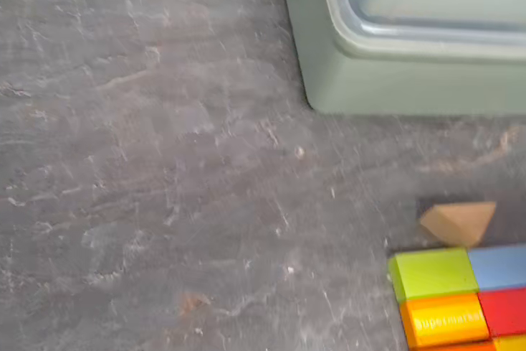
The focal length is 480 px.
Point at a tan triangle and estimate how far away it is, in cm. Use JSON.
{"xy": [457, 222], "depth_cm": 37.7}
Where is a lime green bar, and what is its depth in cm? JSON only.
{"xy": [428, 273], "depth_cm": 35.4}
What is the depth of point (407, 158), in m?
0.416
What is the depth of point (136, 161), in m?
0.361
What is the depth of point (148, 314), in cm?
31.3
